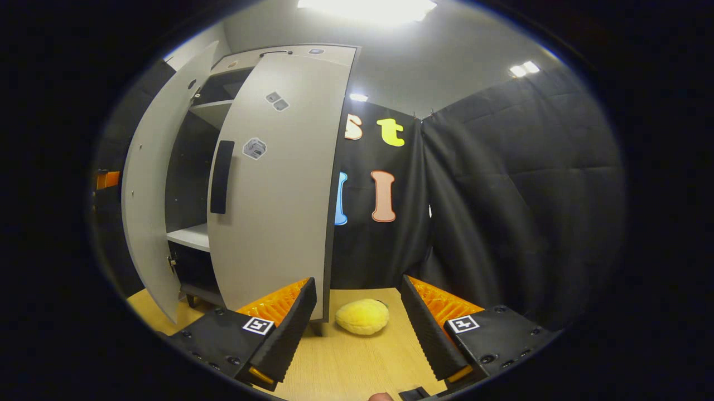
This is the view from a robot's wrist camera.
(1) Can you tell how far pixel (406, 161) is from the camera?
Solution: 1040 millimeters.
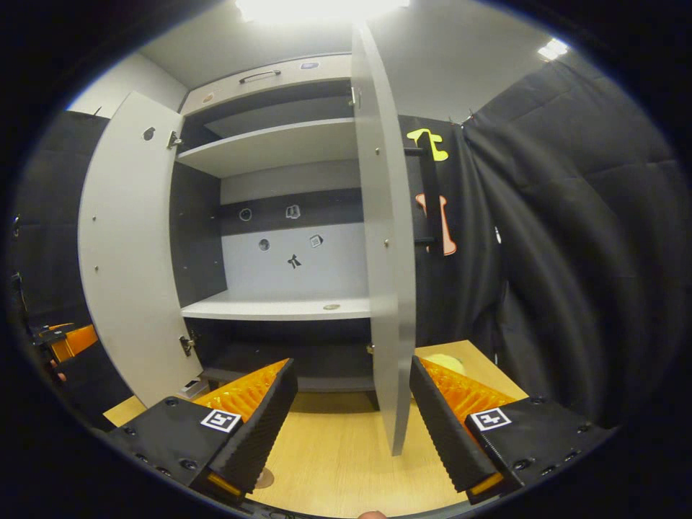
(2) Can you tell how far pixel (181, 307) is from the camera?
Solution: 548 millimeters.
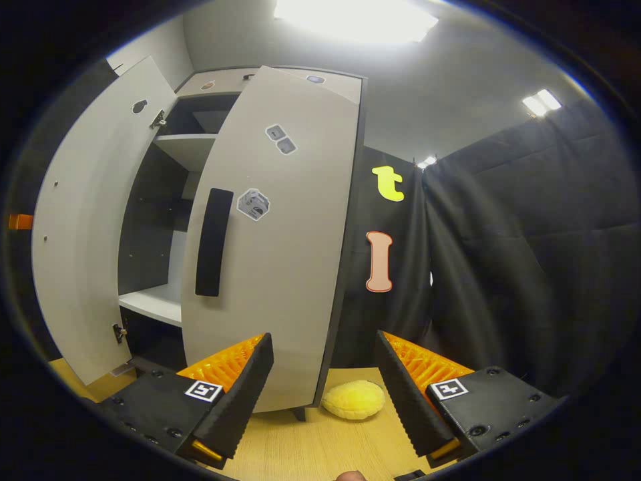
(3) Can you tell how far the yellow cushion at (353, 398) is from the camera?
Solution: 420 millimeters.
